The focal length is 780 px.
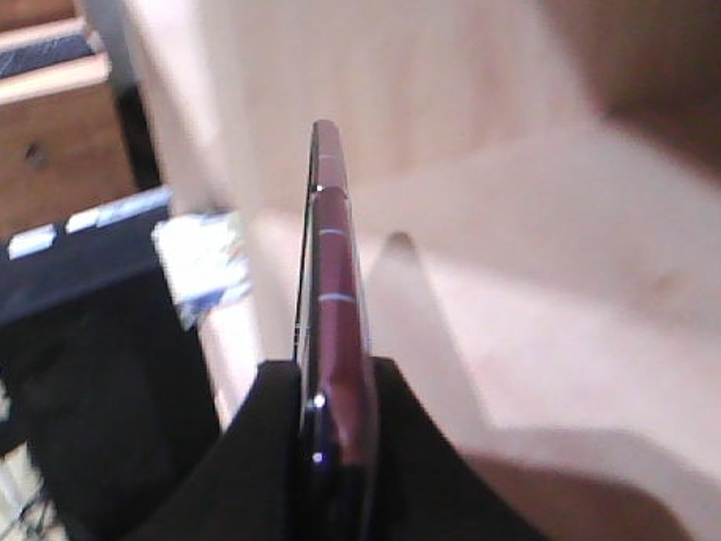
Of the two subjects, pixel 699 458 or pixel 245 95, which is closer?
pixel 699 458

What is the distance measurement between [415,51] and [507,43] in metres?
0.050

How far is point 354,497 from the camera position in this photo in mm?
86

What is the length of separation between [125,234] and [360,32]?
1113mm

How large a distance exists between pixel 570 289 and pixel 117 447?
4.179 feet

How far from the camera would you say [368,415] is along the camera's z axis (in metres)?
0.093

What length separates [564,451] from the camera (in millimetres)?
254

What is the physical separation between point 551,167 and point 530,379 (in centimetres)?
15.9

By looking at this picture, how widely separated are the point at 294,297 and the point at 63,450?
119.8 cm

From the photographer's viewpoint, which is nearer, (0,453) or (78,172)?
(0,453)

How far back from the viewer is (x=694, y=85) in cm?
45.4

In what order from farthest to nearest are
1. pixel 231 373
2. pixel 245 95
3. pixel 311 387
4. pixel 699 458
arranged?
pixel 231 373, pixel 245 95, pixel 699 458, pixel 311 387

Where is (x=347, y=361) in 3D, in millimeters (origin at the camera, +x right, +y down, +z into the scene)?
(-2, 12, 101)

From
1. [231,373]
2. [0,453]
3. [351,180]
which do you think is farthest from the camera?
[231,373]

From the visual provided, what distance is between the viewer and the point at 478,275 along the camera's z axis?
0.335 meters

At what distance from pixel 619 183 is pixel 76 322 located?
1082 mm

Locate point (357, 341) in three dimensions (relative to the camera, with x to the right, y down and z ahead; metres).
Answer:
(0.000, 0.010, 0.106)

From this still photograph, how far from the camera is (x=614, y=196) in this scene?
1.236ft

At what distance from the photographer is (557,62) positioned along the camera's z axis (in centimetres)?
40.1

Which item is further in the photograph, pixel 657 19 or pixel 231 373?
pixel 231 373

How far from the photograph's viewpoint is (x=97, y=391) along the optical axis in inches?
53.49

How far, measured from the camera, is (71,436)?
4.509ft

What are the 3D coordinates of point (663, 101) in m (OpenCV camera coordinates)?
(0.171, -0.096, 0.447)
